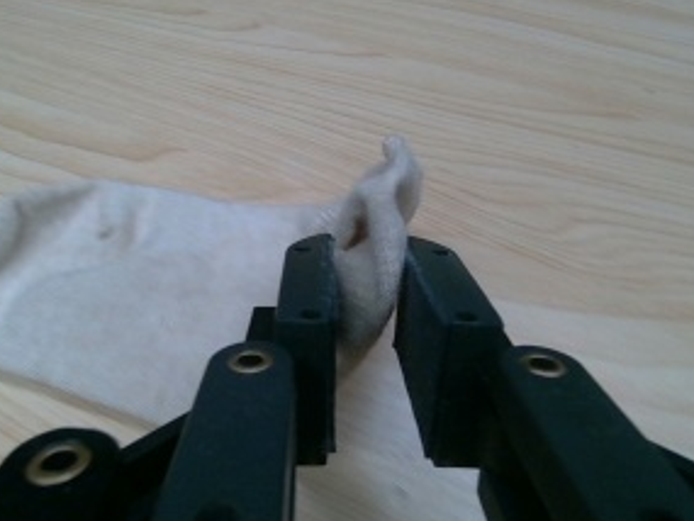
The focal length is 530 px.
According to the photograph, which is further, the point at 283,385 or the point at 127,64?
the point at 127,64

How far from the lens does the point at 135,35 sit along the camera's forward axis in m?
0.25

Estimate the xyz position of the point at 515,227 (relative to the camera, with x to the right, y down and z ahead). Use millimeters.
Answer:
(58, -11, 186)

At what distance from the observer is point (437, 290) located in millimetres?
85

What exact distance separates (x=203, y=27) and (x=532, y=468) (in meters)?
0.26

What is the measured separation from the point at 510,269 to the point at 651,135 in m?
0.10

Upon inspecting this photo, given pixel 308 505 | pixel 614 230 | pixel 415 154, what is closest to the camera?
pixel 308 505

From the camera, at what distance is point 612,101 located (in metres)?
0.23

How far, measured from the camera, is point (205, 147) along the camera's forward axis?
206 mm

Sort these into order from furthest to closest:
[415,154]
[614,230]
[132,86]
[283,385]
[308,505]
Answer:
1. [132,86]
2. [415,154]
3. [614,230]
4. [308,505]
5. [283,385]

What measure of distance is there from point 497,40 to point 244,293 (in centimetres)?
18.8

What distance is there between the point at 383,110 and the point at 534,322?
110mm

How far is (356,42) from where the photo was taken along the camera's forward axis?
0.26 m

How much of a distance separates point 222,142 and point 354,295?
13.2cm

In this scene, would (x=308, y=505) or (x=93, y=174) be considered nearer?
(x=308, y=505)

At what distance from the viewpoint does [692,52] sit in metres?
0.26

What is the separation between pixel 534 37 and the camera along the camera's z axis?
264mm

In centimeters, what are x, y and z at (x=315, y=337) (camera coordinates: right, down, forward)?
(-0.5, 1.1, 7.6)

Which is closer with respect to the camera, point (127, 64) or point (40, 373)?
point (40, 373)

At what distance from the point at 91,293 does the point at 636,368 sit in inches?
6.36

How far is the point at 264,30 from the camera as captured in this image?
25.9 centimetres

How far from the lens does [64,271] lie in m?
0.16

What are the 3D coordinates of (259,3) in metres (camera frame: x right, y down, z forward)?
(-0.046, -0.135, 0.276)
